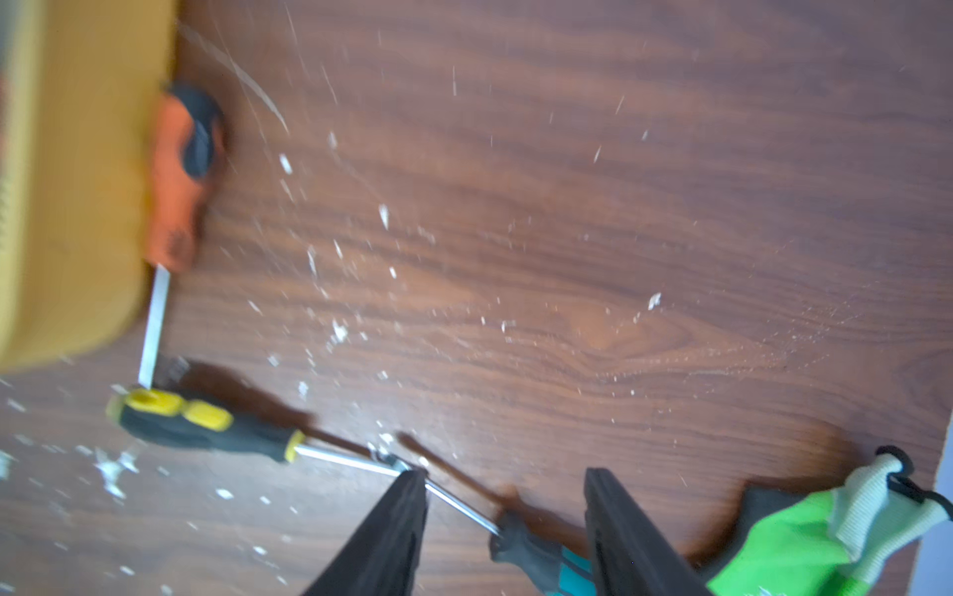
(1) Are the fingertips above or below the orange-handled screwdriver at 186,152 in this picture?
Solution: Below
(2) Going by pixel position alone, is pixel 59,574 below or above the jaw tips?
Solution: Below
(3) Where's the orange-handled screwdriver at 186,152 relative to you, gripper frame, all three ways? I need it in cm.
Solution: Left by 15.0 centimetres; up by 7.5 centimetres; forward by 11.1 centimetres
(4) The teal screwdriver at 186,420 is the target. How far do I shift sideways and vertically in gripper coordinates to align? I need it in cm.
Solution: Left by 15.7 centimetres; down by 4.0 centimetres
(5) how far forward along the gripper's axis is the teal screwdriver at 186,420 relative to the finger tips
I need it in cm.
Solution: Around 6.3 centimetres
